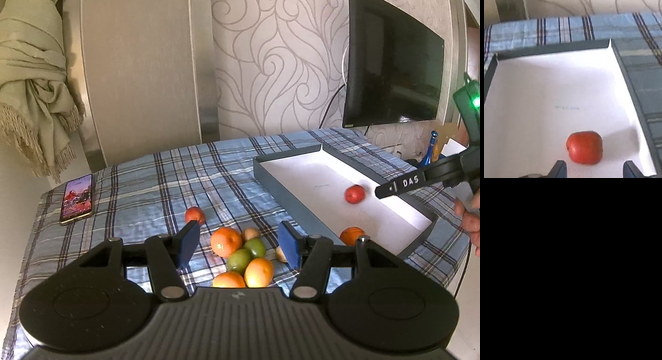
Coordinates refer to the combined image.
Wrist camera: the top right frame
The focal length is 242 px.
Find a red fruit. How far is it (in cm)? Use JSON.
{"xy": [584, 147], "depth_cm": 22.0}
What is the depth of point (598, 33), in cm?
41.8
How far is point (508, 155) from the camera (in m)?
0.244
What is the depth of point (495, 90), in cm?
30.0
